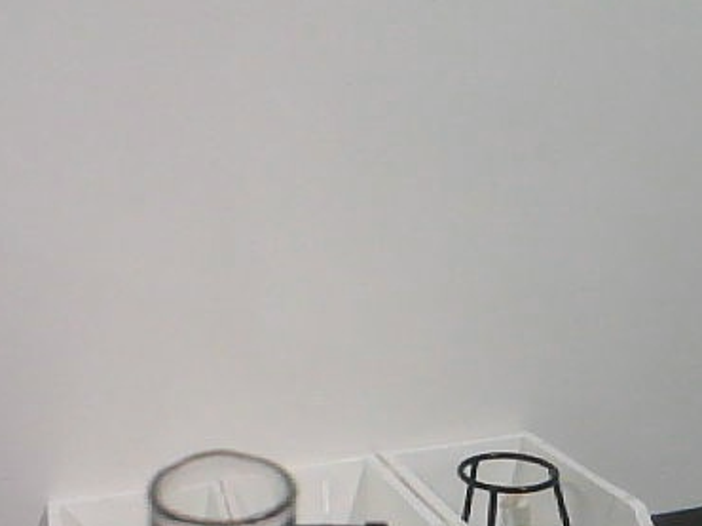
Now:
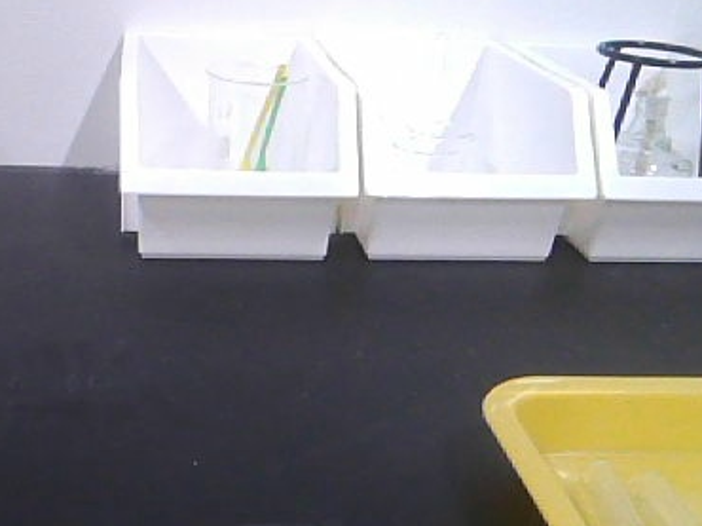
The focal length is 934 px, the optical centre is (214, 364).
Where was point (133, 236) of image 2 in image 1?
out of view
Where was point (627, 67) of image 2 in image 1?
[485, 494]
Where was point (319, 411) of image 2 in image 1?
out of view
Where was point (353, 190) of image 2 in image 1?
out of view
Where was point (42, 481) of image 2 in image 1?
out of view
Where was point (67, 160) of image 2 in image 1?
out of view
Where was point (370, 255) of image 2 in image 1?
out of view
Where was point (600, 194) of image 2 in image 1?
out of view
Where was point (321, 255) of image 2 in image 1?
out of view
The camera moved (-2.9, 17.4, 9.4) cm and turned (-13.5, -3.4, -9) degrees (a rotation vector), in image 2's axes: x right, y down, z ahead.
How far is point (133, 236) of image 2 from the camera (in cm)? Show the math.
In image 1: out of view, so can't triangulate
Depth: about 67.2 cm
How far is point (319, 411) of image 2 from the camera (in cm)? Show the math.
In image 1: out of view, so can't triangulate
Depth: about 47.3 cm
